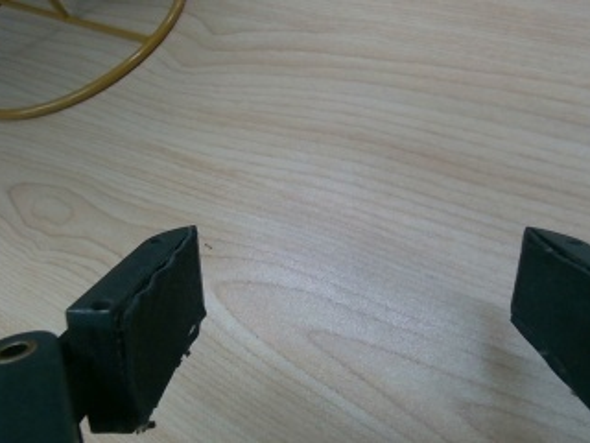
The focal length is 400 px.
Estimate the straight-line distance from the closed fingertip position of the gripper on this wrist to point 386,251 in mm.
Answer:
31

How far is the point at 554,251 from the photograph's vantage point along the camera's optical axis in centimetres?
7.9

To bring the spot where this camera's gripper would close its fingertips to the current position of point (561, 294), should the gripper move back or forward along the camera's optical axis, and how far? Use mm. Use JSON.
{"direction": "back", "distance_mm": 35}

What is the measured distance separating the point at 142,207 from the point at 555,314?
0.15 meters

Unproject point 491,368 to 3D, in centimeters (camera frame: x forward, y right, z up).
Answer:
(11.4, 5.8, -4.3)

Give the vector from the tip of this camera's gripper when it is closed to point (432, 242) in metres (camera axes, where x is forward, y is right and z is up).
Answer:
(0.024, 0.031, -0.001)

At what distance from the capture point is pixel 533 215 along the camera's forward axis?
0.427 ft

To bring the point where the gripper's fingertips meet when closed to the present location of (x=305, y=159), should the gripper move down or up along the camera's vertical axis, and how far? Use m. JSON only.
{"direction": "up", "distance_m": 0.032}

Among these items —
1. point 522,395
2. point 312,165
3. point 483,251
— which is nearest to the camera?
point 522,395

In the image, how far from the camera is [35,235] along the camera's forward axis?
0.603 ft

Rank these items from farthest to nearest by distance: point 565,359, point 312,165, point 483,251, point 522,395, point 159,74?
point 159,74 > point 312,165 > point 483,251 > point 522,395 > point 565,359

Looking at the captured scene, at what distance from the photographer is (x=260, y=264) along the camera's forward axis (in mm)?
149

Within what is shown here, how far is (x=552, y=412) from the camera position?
10.5 centimetres

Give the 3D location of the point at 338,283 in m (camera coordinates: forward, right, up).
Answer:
(0.138, 0.015, -0.021)

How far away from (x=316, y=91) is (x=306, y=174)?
0.145 feet

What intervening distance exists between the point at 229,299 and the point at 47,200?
0.356ft

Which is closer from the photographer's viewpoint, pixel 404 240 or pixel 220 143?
pixel 404 240

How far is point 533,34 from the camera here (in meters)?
0.16

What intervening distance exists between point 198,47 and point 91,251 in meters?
0.12

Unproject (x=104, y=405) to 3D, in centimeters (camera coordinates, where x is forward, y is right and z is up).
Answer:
(6.8, -3.2, -3.0)

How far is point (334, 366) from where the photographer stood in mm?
126

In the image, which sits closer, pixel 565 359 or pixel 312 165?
pixel 565 359

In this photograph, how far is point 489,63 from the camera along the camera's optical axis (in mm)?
162

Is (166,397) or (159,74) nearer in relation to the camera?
(166,397)

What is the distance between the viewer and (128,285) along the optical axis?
7.1cm

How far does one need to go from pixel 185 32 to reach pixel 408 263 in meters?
0.18

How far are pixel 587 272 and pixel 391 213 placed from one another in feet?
0.25
